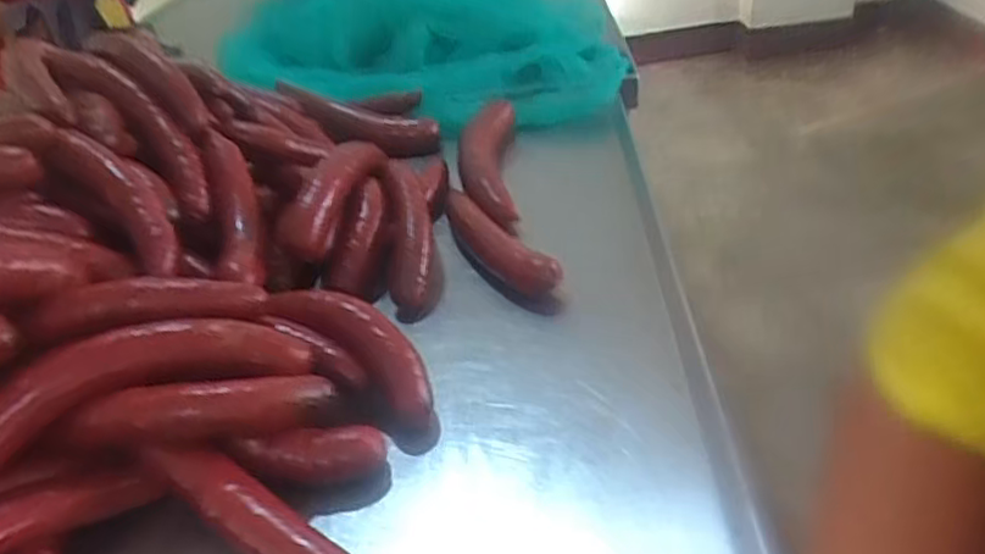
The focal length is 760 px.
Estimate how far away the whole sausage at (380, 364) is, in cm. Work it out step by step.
Opposite edges: (282, 292), (433, 447)
True size ≈ 16.7 cm
Apparent size = √((433 - 282)² + (447 - 292)²) = 216 px
Depth = focal length × true size / apparent size = 760 × 16.7 / 216 = 58.8 cm
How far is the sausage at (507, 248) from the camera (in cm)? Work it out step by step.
Opposite edges: (446, 201), (559, 284)
True size ≈ 13.8 cm
Apparent size = √((559 - 446)² + (284 - 201)²) = 140 px
Depth = focal length × true size / apparent size = 760 × 13.8 / 140 = 74.9 cm
